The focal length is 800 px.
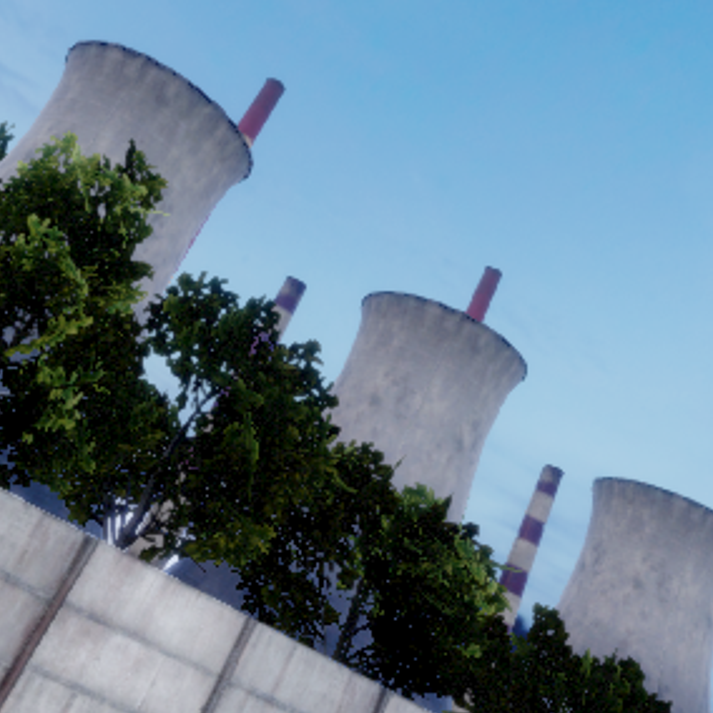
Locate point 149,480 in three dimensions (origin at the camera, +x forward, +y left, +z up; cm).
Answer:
(1796, 459, -257)

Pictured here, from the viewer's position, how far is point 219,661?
13.2 metres

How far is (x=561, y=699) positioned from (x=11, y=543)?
19.0 meters

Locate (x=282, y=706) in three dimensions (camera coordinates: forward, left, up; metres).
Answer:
(13.80, 1.25, -5.46)

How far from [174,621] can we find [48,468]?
449 centimetres

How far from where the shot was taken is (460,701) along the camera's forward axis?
80.3 feet

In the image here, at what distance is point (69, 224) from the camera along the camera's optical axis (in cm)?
1635

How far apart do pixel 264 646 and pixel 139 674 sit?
206 centimetres

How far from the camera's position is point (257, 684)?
44.5 ft

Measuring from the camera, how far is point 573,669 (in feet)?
80.0

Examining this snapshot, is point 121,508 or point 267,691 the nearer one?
point 267,691

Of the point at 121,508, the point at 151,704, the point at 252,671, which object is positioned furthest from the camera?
the point at 121,508

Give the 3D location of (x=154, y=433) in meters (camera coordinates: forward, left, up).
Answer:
(16.76, 4.21, -1.45)

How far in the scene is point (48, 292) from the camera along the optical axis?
14194 millimetres

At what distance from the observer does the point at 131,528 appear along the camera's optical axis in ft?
57.6

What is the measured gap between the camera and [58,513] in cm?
7131

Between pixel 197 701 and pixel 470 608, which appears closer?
pixel 197 701

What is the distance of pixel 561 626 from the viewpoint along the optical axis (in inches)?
957

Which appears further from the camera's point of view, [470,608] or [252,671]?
[470,608]

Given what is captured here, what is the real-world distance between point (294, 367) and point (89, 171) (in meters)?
6.05

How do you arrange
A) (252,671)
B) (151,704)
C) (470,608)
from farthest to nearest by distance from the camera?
1. (470,608)
2. (252,671)
3. (151,704)

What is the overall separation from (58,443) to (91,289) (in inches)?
114

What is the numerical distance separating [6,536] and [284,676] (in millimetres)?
5161
